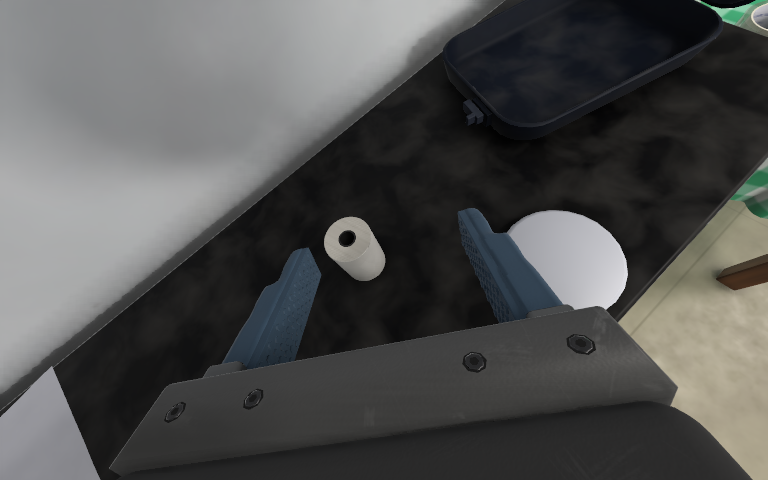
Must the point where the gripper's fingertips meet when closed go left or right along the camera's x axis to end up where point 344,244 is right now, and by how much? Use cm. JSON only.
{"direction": "left", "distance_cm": 3.4}

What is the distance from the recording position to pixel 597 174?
266 millimetres

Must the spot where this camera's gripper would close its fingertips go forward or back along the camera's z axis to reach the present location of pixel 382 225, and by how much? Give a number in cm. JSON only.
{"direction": "forward", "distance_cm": 13.7}

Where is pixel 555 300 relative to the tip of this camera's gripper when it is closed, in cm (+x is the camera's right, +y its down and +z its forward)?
(4.9, 1.5, -7.3)

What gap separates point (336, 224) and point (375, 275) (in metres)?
0.064

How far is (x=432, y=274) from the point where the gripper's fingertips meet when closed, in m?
0.119

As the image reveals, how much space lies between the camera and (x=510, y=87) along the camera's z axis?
1.064 feet

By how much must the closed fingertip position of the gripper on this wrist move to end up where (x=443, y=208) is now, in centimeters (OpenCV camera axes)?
(6.0, -3.4, 13.1)

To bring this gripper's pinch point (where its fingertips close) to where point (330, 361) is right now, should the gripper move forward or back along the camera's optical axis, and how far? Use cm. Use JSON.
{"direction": "back", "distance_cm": 8.6}

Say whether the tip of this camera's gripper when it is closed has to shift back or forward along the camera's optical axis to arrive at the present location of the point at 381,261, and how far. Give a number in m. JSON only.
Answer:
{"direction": "forward", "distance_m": 0.107}

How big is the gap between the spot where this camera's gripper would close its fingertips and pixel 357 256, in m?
0.070

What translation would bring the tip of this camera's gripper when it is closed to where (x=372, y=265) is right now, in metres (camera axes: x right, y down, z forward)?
(-0.011, 0.020, 0.092)

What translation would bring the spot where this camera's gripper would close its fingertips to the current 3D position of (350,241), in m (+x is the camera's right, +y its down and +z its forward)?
(-0.030, -0.001, 0.092)

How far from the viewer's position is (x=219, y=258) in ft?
1.042

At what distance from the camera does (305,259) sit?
0.484 ft

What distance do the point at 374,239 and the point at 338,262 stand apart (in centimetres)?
3.5

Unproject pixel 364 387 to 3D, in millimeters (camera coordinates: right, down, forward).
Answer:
(-4, 31, 60)

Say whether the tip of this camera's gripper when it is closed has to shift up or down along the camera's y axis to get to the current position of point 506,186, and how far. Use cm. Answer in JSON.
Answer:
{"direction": "up", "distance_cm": 5.6}

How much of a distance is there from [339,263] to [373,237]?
0.035 meters

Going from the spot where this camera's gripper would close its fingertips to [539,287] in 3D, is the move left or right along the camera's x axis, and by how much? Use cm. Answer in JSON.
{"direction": "right", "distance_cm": 4.7}
